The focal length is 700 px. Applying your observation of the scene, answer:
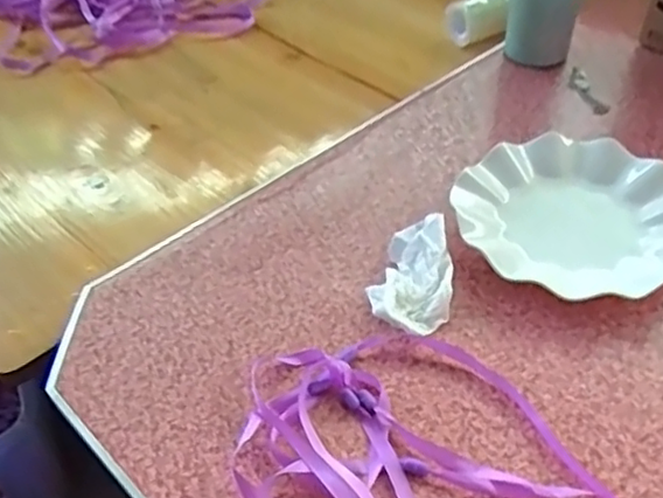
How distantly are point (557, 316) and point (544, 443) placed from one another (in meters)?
0.105

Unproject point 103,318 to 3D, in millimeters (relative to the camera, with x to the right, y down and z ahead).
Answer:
(-168, 52, 523)

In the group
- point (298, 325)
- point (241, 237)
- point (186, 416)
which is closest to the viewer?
point (186, 416)

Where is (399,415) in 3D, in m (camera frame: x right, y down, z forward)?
(0.044, 0.108, 0.445)

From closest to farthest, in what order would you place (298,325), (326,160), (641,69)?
1. (298,325)
2. (326,160)
3. (641,69)

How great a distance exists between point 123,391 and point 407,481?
202mm

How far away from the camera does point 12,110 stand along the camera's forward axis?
0.847m

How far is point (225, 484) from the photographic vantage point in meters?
0.417

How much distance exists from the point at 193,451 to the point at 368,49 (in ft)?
2.197

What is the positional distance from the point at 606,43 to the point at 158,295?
0.534 meters

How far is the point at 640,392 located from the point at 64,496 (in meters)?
0.991

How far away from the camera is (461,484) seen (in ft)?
1.341

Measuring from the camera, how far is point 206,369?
484 mm

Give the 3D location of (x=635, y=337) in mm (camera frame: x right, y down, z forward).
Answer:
(212, 62, 480)

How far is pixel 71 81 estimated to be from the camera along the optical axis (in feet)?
2.644

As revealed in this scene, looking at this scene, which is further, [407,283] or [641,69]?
[641,69]

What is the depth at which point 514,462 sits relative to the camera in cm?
41.7

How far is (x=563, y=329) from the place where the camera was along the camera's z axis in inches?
19.22

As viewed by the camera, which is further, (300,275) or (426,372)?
(300,275)

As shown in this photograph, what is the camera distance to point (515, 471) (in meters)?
0.412

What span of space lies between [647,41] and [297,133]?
39.1 centimetres

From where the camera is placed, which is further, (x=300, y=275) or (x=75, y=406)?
(x=300, y=275)

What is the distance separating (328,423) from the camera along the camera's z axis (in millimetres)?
447
